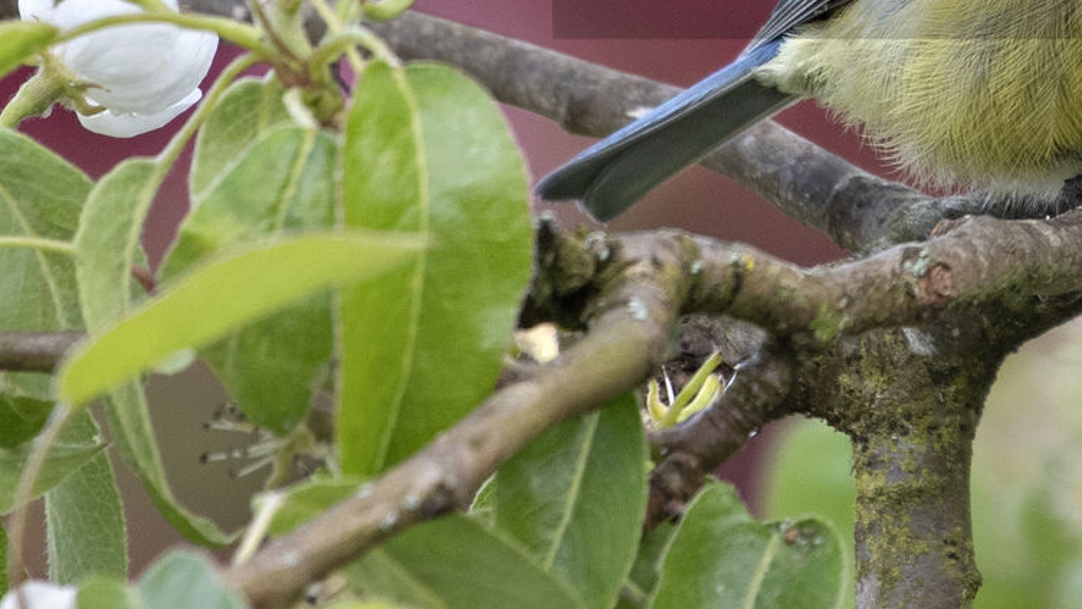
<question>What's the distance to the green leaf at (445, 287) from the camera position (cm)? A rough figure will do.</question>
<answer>34 centimetres.</answer>
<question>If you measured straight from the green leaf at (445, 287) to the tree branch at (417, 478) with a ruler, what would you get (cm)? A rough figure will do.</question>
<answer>2 centimetres.</answer>
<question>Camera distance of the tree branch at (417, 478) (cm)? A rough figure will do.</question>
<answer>33 centimetres.</answer>
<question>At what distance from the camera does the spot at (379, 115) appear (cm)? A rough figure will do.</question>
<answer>35 centimetres.</answer>
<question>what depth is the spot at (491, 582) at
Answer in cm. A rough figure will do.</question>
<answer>34 centimetres.</answer>
